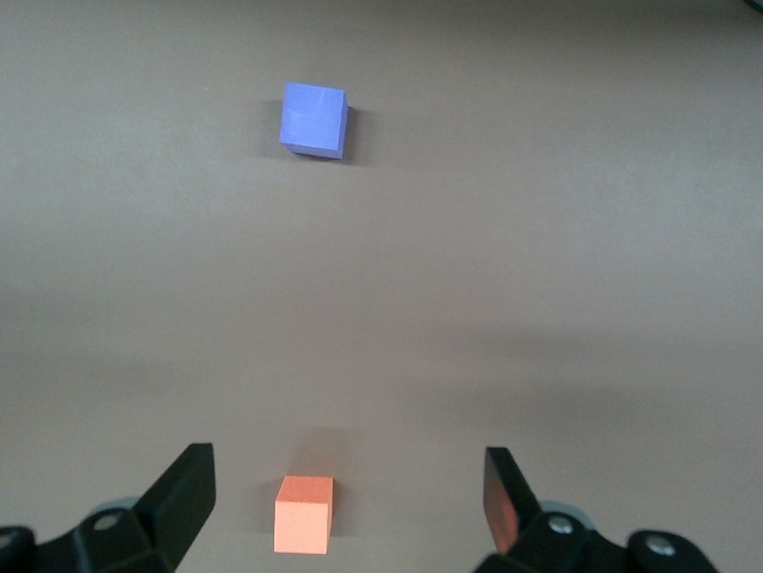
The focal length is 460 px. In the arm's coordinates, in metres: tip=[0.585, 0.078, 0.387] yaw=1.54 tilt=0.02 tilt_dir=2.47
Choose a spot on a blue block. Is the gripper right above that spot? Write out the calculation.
Blue block: pixel (314, 119)
Where the gripper would land: (369, 305)
Offset right in the picture ~ -0.052 m
Offset up in the picture ~ 0.198 m
Picture right, in the arm's axes = (cos(yaw), sin(yaw)) = (cos(1.54), sin(1.54)) = (0.031, 1.000)
Picture up, in the arm's axes = (-sin(yaw), cos(yaw)) = (-1.000, 0.031)
Move = offset right * picture right + offset up * picture up = -0.052 * (0.031, 1.000) + 0.198 * (-1.000, 0.031) = (-0.200, -0.046) m
New position = tip + move = (0.585, 0.078) + (-0.200, -0.046) = (0.385, 0.032) m
Distance to move = sqrt((-0.200)**2 + (-0.046)**2) = 0.205 m
Lined up (within 0.02 m)? 0.205 >= 0.02, so no
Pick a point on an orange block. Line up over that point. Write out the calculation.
Orange block: pixel (305, 496)
Where the gripper would land: (369, 305)
Offset right in the picture ~ -0.078 m
Offset up in the picture ~ -0.222 m
Picture right, in the arm's axes = (cos(yaw), sin(yaw)) = (cos(1.54), sin(1.54)) = (0.031, 1.000)
Picture up, in the arm's axes = (-sin(yaw), cos(yaw)) = (-1.000, 0.031)
Move = offset right * picture right + offset up * picture up = -0.078 * (0.031, 1.000) + (-0.222) * (-1.000, 0.031) = (0.220, -0.085) m
New position = tip + move = (0.585, 0.078) + (0.220, -0.085) = (0.805, -0.007) m
Distance to move = sqrt(0.220**2 + (-0.085)**2) = 0.236 m
Lined up already (within 0.02 m)? 0.236 >= 0.02, so no
